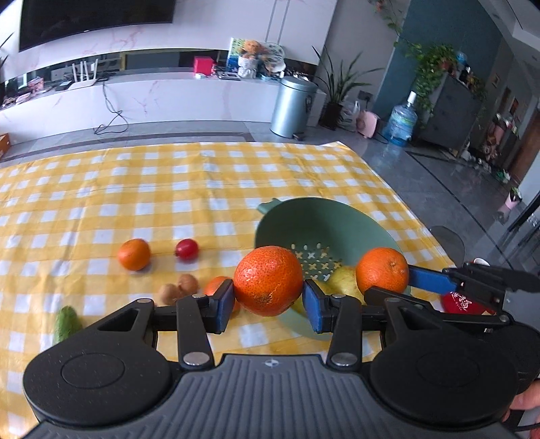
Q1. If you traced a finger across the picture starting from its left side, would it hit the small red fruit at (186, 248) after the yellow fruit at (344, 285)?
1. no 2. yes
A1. 1.

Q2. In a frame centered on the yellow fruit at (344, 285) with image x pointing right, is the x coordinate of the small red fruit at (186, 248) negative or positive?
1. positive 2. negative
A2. 2.

